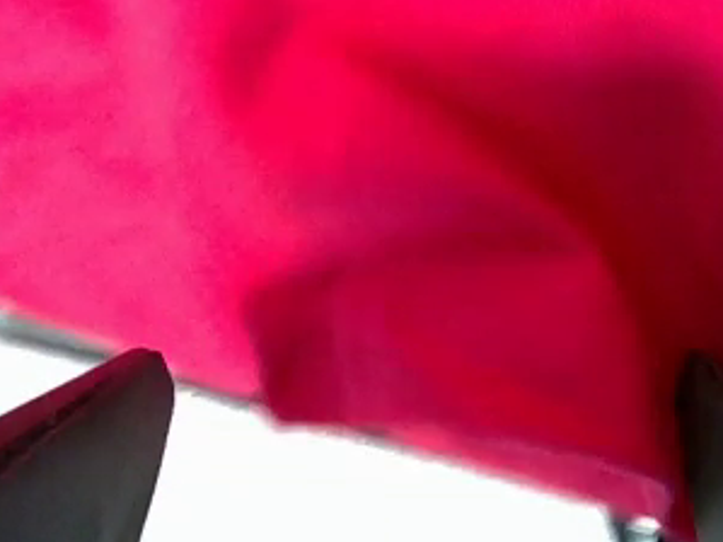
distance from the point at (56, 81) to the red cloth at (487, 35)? Roughly 8.4 centimeters
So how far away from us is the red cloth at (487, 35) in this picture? Roughly 12.9 centimeters
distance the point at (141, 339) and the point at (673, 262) Roughly 11.1 centimeters
